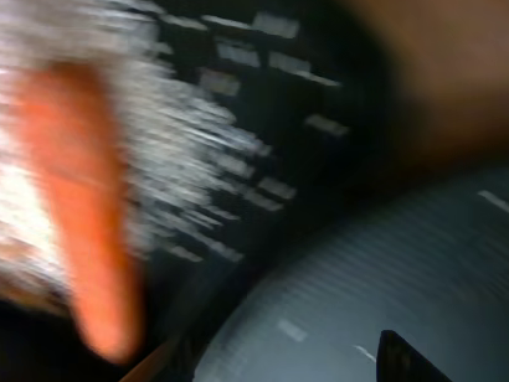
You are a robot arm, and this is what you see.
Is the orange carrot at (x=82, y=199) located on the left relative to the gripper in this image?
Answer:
yes
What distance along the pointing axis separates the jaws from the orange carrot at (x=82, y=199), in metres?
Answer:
0.050
